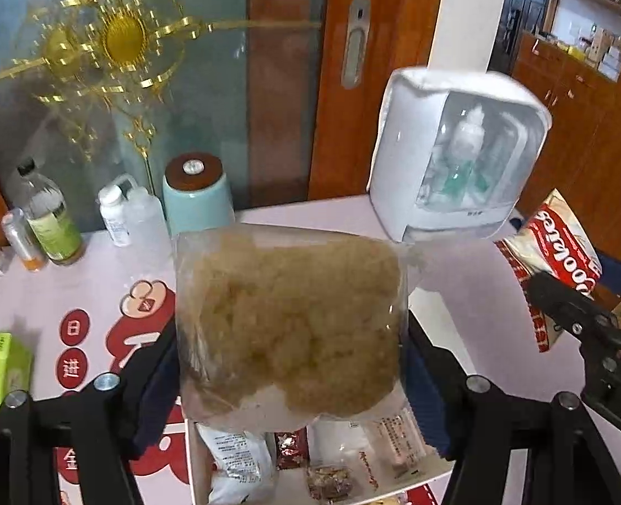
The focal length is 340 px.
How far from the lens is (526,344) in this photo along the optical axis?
464 millimetres

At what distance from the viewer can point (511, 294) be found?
531mm

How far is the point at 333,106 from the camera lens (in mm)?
532

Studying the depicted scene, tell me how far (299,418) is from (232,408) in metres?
0.021

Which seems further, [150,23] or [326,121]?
[326,121]

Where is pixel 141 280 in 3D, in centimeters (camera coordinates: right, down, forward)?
(-26.2, 4.7, 48.0)

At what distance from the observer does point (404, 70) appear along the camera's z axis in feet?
1.324

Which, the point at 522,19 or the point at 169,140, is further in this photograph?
the point at 522,19

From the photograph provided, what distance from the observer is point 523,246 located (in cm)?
14.6

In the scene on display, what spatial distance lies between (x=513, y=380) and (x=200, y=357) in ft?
1.646

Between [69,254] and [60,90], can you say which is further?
[69,254]

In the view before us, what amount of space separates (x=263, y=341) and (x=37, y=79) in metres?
0.538

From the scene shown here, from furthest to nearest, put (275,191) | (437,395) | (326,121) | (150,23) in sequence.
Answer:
1. (275,191)
2. (326,121)
3. (150,23)
4. (437,395)

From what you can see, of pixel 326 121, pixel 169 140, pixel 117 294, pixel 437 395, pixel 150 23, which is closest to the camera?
pixel 437 395

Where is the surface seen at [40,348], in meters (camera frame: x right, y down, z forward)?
(-0.393, 0.151, 0.369)

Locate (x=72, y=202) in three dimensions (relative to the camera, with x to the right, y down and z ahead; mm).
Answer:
(-437, -85, 508)

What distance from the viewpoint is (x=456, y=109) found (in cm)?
41.7

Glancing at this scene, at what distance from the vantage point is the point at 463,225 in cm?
52.6

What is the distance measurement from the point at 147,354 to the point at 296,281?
49mm

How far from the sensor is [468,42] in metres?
0.477

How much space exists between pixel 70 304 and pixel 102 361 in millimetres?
123

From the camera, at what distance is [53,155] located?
1.436 feet

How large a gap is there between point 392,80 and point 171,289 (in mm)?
457
